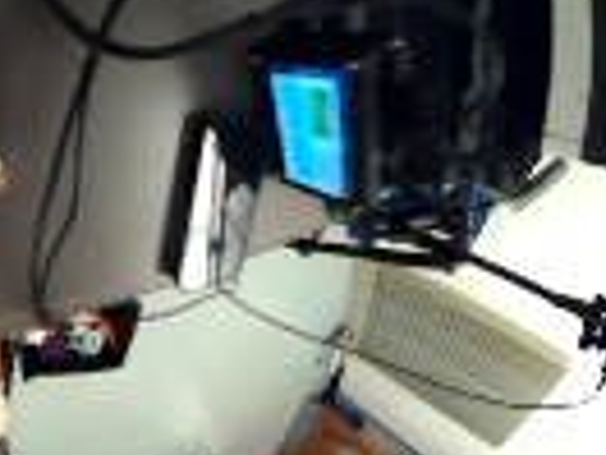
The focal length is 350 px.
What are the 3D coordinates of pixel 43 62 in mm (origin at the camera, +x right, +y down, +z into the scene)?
(-143, -100, 149)

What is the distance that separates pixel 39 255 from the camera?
0.187m

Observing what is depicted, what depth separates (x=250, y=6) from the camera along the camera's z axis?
0.277 meters

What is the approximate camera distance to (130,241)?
25.0 centimetres

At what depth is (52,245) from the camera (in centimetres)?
19.4

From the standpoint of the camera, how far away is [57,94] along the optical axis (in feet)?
0.536

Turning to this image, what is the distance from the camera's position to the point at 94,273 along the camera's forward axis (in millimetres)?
232

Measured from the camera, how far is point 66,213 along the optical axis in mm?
196

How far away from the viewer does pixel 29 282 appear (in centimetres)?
18.6

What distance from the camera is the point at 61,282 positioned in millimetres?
209
